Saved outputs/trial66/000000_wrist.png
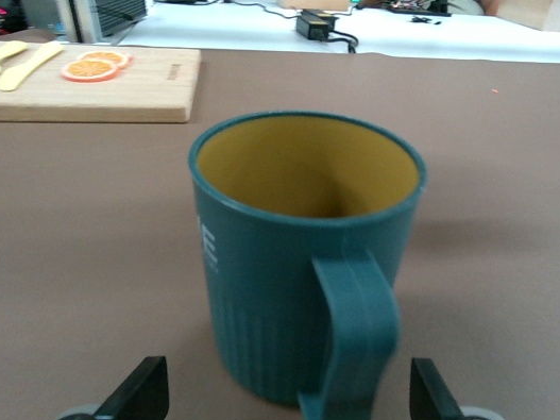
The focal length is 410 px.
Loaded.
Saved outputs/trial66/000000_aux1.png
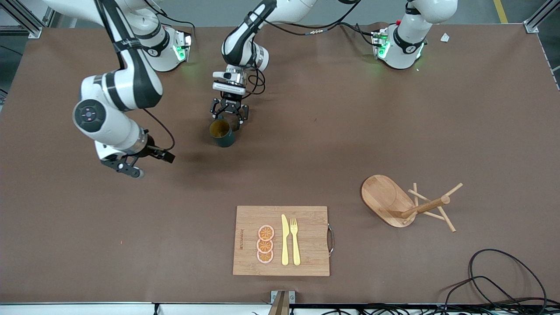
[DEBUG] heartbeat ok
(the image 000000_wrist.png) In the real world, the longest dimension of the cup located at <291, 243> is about 12 centimetres.
